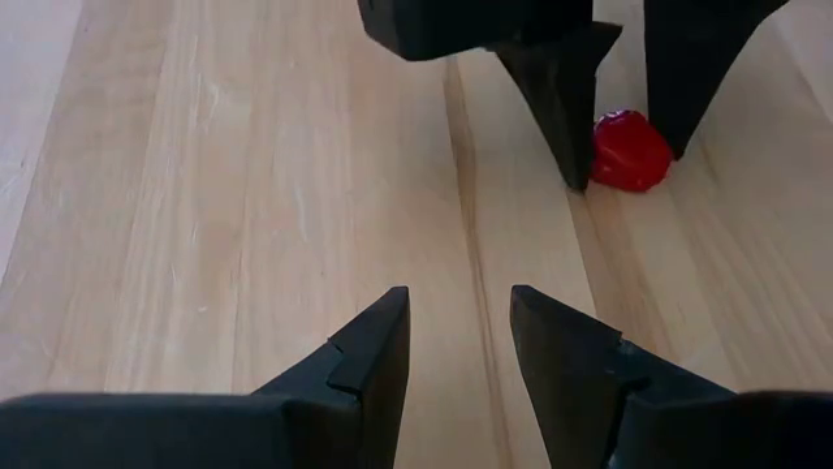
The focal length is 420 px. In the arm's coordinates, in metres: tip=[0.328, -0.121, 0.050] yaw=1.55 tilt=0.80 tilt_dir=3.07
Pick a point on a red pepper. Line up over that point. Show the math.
Red pepper: at (634, 155)
Where the gripper would land: (439, 353)
Offset right in the picture ≈ 0.080 m
Offset up in the picture ≈ 0.077 m
Picture right, in the arm's axes = (cos(yaw), sin(yaw)) = (cos(1.55), sin(1.55)) = (0.021, 1.000)
Picture up, in the arm's axes = (-sin(yaw), cos(yaw)) = (-1.000, 0.021)
Move = offset right * picture right + offset up * picture up = 0.080 * (0.021, 1.000) + 0.077 * (-1.000, 0.021) = (-0.075, 0.082) m
New position = tip + move = (0.328, -0.121) + (-0.075, 0.082) = (0.253, -0.039) m
Distance to move = sqrt((-0.075)^2 + 0.082^2) = 0.111 m
Lined up before moving (within 0.02 m)? 0.111 >= 0.02, so no
